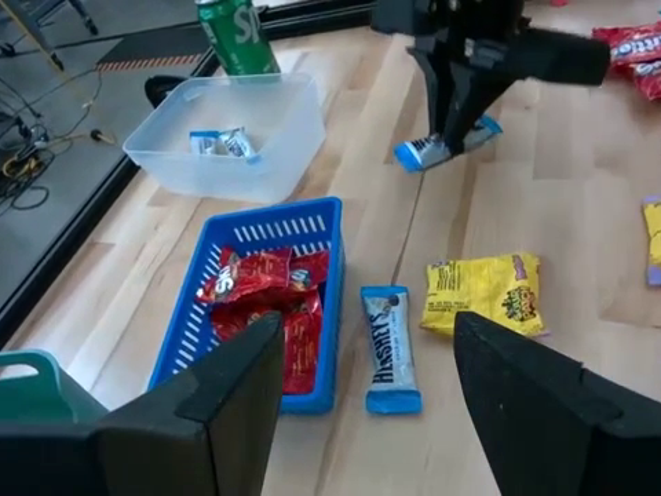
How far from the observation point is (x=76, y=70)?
359.9cm

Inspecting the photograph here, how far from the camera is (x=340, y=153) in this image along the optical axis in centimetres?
45.0

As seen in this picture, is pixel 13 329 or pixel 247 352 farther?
pixel 13 329

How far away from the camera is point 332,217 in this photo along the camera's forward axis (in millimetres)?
331

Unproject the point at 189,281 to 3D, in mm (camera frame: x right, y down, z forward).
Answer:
(-100, 24, 316)

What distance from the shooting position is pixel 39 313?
43.6 cm

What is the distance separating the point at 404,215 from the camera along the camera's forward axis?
37.1 cm

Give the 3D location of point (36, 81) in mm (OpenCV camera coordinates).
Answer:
(-2399, -1354, 3614)

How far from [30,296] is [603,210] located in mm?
519

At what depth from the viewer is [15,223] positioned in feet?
7.68

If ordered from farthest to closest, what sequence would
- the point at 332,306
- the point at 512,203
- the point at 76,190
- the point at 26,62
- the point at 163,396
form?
1. the point at 26,62
2. the point at 76,190
3. the point at 512,203
4. the point at 332,306
5. the point at 163,396

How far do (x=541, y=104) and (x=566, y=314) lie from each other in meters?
0.22

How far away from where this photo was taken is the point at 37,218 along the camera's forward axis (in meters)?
2.31

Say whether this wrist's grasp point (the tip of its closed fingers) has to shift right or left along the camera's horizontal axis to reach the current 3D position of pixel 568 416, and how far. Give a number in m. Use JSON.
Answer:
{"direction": "right", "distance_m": 0.024}

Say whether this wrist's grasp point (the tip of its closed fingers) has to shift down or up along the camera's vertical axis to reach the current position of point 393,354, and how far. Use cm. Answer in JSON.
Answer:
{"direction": "down", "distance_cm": 4.7}

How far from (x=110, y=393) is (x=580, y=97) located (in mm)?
470

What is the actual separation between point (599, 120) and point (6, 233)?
2728 mm

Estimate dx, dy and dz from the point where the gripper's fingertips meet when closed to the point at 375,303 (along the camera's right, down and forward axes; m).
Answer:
(0.021, 0.018, 0.199)

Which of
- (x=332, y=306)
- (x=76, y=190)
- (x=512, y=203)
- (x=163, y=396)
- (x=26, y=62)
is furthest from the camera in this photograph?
(x=26, y=62)

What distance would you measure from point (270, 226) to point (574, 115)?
0.915 ft

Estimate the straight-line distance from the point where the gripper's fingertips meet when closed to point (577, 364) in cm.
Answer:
4.6

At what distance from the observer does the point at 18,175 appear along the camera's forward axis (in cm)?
268.5

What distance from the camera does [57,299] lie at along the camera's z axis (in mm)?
442

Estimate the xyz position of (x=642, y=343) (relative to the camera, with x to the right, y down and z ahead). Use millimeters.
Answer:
(179, 55, 253)

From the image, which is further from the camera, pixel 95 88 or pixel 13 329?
pixel 95 88

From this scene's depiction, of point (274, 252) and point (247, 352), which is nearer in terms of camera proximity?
point (247, 352)

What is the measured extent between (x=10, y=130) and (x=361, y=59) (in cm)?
342.1
